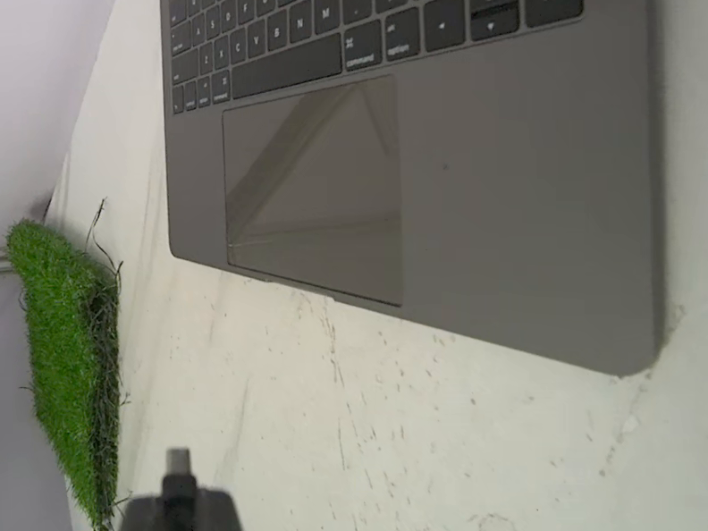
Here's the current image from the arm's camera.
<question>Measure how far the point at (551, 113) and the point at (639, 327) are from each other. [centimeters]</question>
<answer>Best guess: 6 cm.</answer>
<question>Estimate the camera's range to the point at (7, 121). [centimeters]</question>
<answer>Close to 60 cm.</answer>
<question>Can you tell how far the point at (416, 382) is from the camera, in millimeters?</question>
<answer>Around 267 mm.</answer>
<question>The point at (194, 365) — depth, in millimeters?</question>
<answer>It's 420 mm away.</answer>
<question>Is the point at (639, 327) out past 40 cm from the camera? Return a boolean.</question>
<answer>false</answer>
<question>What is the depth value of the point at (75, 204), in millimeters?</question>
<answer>Roughly 628 mm.</answer>
